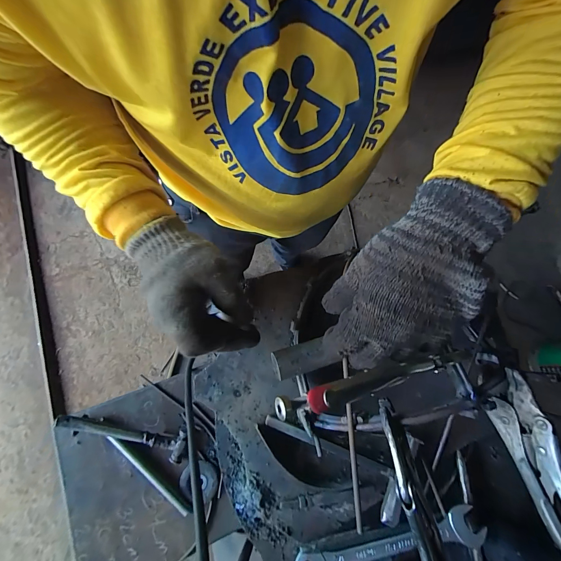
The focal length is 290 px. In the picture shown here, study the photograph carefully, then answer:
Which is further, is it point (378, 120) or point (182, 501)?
point (182, 501)

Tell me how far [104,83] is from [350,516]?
0.471 m

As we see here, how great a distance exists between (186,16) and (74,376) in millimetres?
1232

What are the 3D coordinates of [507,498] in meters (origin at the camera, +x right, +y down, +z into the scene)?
(0.290, 0.278, 0.372)

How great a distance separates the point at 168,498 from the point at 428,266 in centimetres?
62.7

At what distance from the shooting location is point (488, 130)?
22.2 centimetres

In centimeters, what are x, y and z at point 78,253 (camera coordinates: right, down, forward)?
(-81.3, -11.1, 117.8)

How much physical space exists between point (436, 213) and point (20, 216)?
4.956ft

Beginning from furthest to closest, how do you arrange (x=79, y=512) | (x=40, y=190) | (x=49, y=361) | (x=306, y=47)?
1. (x=40, y=190)
2. (x=49, y=361)
3. (x=79, y=512)
4. (x=306, y=47)

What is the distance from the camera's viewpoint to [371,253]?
0.807ft

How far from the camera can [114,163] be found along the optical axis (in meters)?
0.273

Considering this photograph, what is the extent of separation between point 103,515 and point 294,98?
741 mm

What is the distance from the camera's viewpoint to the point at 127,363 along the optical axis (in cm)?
109.9

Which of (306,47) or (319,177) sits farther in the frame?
(319,177)

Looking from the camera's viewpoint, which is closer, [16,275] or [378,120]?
[378,120]

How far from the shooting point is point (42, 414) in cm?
101.5

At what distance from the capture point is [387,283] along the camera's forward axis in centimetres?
22.9

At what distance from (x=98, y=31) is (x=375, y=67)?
182 mm

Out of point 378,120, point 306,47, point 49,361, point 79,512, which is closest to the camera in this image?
point 306,47

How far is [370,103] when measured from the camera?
0.243m

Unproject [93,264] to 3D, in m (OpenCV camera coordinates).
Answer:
(-0.750, -0.064, 1.173)

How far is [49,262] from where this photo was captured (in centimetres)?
114.8

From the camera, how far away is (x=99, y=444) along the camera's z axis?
57.2 cm
